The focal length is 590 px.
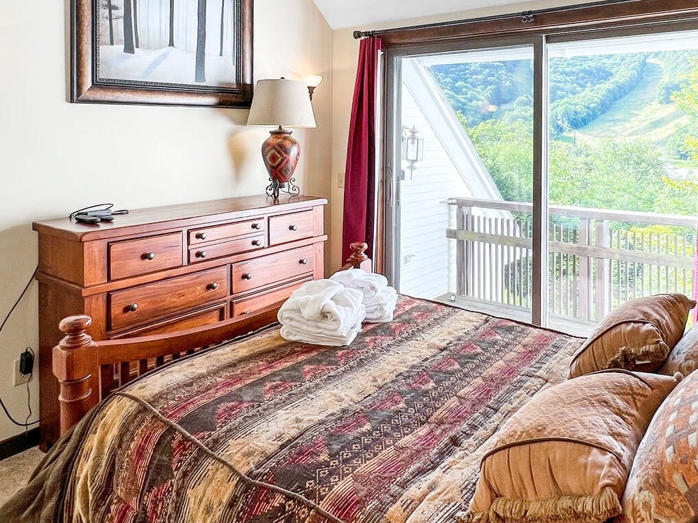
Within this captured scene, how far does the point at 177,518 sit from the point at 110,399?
48cm

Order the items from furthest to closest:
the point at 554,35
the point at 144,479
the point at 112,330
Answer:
1. the point at 554,35
2. the point at 112,330
3. the point at 144,479

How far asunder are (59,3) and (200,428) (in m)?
2.30

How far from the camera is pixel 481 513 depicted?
1118 millimetres

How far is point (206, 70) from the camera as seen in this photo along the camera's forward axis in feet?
11.2

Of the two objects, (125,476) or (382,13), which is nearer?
(125,476)

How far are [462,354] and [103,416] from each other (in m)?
1.12

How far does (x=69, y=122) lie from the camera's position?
2.92 metres

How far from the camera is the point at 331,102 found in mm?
4293

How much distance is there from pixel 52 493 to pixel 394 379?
3.26 feet

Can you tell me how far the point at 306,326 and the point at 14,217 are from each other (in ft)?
5.18

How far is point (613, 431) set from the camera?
3.62 feet

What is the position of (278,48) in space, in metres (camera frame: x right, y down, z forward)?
(-0.47, -1.41, 3.84)

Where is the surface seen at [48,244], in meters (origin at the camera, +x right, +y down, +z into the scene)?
(-1.36, -0.08, 2.77)

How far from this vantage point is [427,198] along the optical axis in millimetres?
4120

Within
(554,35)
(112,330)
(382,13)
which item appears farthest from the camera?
(382,13)

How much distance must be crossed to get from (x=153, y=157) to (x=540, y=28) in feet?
7.50

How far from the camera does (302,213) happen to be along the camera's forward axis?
3.50 metres

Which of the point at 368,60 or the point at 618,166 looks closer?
the point at 618,166

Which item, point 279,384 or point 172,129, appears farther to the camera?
point 172,129

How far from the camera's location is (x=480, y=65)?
3.64m

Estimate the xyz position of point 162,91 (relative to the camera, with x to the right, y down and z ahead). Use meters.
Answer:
(-1.01, -0.93, 3.22)

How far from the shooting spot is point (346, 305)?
219 cm
